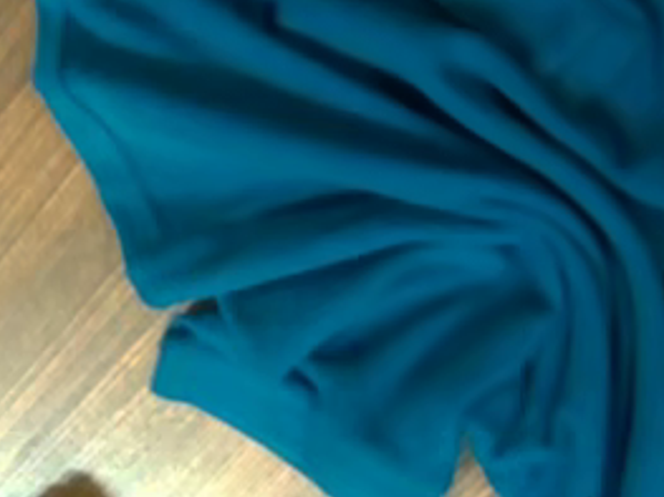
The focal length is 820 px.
1. Please report the distance between the lens and point [294, 301]. Report lengths in centimetres. Leave out the unit.
31
2. In this image, is point [369, 233] over 15cm away from the camera?
yes
3. is point [604, 480] further away than 12cm from cam
yes
4. What's the front-to-back distance from point [662, 316] to point [41, 107], relative to the camera (centimetres)? Leave out the unit.
7
5. Between point [41, 107] and point [92, 122], what's the distance (centimetres)? Leave out the unit.
4
